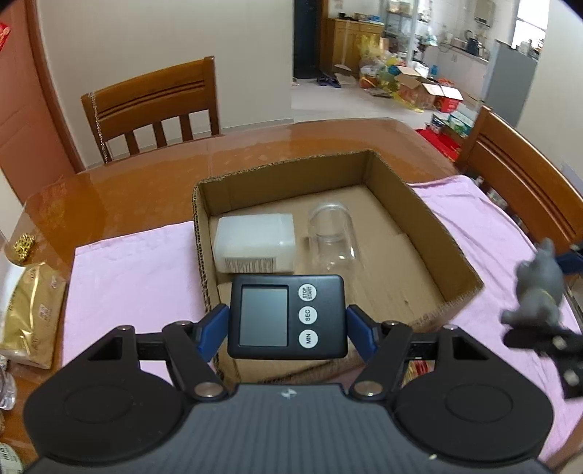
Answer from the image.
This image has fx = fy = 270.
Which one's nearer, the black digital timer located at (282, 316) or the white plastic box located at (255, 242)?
The black digital timer is nearer.
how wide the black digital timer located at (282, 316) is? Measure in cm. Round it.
Maybe 6 cm.
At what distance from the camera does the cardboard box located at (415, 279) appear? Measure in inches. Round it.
Its depth is about 12 in.
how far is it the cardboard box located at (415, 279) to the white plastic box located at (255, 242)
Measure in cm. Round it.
roughly 19 cm
